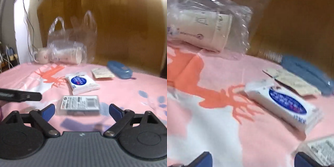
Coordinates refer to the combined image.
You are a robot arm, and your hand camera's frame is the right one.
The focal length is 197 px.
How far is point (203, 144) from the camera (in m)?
0.165
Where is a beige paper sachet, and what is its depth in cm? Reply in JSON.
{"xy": [292, 81], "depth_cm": 35.8}
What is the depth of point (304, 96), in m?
0.345
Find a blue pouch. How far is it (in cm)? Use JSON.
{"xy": [308, 73], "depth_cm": 41.1}
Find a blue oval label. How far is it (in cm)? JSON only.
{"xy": [284, 105], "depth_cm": 25.3}
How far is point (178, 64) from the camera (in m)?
0.274
